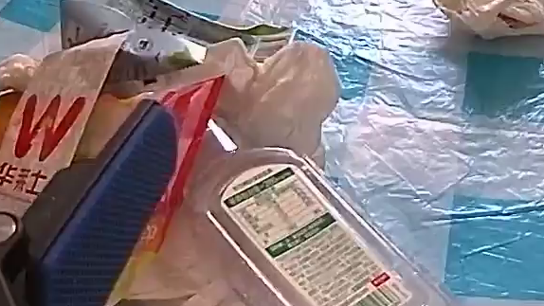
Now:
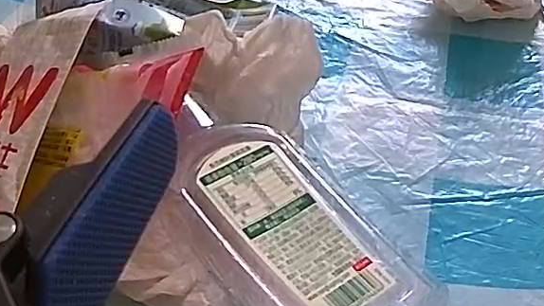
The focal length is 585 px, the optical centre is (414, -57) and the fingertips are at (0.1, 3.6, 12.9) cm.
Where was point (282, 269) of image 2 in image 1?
[303, 286]
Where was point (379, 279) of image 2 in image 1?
[396, 294]
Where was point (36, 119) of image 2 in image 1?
[65, 147]
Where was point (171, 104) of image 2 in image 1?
[194, 130]
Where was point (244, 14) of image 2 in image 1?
[265, 40]
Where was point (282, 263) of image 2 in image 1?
[304, 280]
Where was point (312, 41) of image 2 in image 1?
[329, 64]
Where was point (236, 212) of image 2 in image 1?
[259, 232]
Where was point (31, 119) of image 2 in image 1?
[60, 147]
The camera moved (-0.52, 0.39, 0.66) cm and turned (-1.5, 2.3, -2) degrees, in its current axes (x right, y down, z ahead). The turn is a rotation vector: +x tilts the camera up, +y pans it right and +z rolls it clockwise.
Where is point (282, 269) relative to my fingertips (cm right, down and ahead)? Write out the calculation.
Match in image 1: (303, 286)
Lens distortion: large, but it has little effect on this depth
Without the rotation = (303, 286) rotated by (1.5, -2.3, 2) degrees = (269, 264)
Parallax in x = 269 - 282 = -13 px
Pixels from centre = 269 - 414 = -145 px
Depth = (focal length * move right - pixels from centre * move ahead) / parallax = (585 * (-0.52) - (-145) * 0.66) / (-13) = (-304.2 - (-95.7)) / (-13) = -208.5 / (-13) = 16.0 cm
Right of the camera ≈ -4.2 cm
Down from the camera ≈ 10.3 cm
Offset = (right, down, depth) - fingertips = (-4.2, 10.3, 16.0) - (0.1, 3.6, 12.9) = (-4.3, 6.7, 3.1) cm
Between the fingers? no
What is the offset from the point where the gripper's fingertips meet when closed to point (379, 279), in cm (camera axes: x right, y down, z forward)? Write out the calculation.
Match in image 1: (396, 294)
Lens distortion: large, but it has little effect on this depth
Without the rotation = (396, 294) rotated by (1.5, -2.3, 2) degrees = (361, 273)
Parallax in x = 361 - 379 = -18 px
Pixels from centre = 361 - 414 = -53 px
Depth = (focal length * move right - pixels from centre * move ahead) / parallax = (585 * (-0.52) - (-53) * 0.66) / (-18) = (-304.2 - (-34.98)) / (-18) = -269.22 / (-18) = 15.0 cm
Right of the camera ≈ -1.0 cm
Down from the camera ≈ 9.8 cm
Offset = (right, down, depth) - fingertips = (-1.0, 9.8, 15.0) - (0.1, 3.6, 12.9) = (-1.1, 6.2, 2.1) cm
Between the fingers? no
